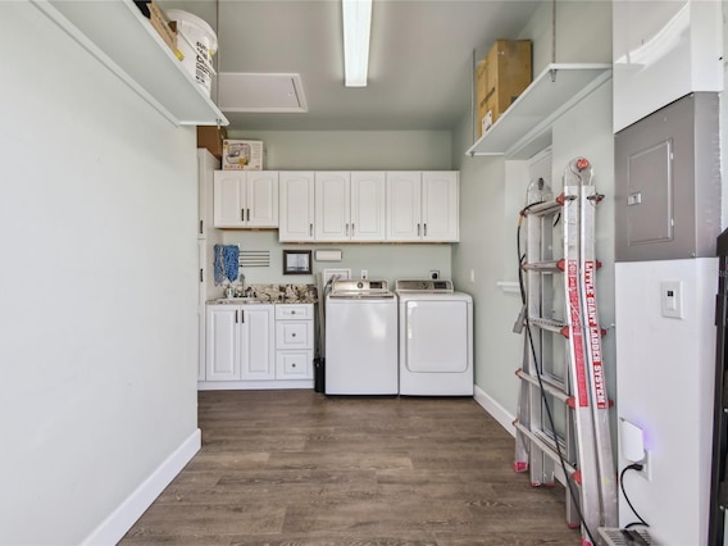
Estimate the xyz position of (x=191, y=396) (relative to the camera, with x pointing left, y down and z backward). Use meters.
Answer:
(1.07, 0.77, -2.26)

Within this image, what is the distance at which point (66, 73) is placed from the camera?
48.8 inches

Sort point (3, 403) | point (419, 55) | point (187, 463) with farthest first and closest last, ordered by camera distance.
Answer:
point (419, 55) → point (187, 463) → point (3, 403)

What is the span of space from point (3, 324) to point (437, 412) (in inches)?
109

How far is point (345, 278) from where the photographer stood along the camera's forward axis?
3.99 metres

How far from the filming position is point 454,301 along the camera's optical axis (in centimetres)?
336

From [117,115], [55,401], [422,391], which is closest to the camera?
[55,401]

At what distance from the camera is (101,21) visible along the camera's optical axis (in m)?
1.18

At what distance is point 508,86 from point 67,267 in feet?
7.81

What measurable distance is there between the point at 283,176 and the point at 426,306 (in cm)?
193

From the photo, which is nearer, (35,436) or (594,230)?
(35,436)

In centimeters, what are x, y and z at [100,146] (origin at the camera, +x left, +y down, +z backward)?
(104, -50, -142)

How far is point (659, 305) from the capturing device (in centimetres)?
126

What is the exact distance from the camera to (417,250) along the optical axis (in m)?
4.16

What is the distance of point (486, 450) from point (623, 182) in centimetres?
174

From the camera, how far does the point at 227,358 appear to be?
3504mm

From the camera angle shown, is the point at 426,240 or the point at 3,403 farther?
the point at 426,240

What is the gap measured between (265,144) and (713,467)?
13.5ft

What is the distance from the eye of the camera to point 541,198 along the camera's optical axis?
2013mm

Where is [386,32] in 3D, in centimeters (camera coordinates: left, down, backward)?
(-14, -154, -239)

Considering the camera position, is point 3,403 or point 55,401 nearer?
point 3,403

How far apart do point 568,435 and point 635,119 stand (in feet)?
4.26

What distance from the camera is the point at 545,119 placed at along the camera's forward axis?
2.08m
